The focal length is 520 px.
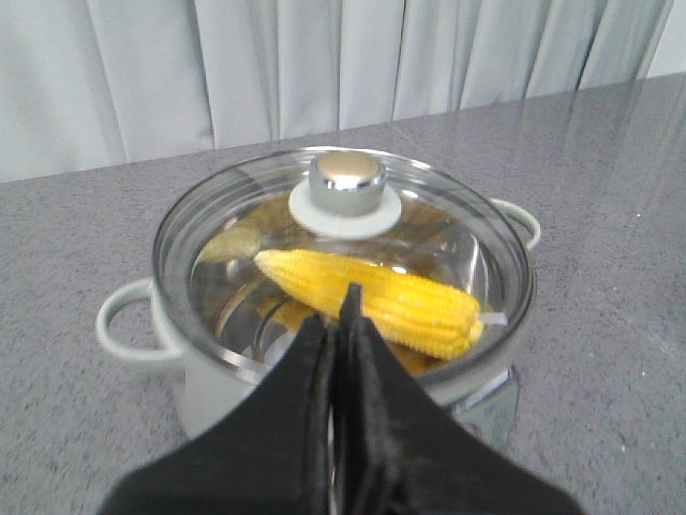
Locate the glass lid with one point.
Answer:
(214, 231)

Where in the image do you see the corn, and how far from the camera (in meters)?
(375, 300), 0.377 meters

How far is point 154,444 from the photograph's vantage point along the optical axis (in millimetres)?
378

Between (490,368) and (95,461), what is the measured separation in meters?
0.277

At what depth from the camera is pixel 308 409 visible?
0.259ft

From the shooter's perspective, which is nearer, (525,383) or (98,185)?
(525,383)

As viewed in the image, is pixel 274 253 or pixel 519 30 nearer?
pixel 274 253

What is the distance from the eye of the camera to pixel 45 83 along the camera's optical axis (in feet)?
2.020

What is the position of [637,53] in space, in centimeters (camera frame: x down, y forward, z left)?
(-33.9, 99.7, -55.1)

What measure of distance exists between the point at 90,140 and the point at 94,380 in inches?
14.41

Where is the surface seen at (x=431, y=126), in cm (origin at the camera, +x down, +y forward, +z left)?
(-17.2, 83.9, -13.9)

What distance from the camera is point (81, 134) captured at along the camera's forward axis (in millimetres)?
666

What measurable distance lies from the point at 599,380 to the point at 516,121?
52.6 centimetres

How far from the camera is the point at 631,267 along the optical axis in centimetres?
55.5

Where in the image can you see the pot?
(204,376)

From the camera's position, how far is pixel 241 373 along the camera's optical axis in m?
0.258

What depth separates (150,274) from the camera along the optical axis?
1.734 feet

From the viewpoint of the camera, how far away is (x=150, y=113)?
681mm

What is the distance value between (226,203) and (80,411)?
0.191 meters

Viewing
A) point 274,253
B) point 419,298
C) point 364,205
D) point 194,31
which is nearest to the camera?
point 364,205
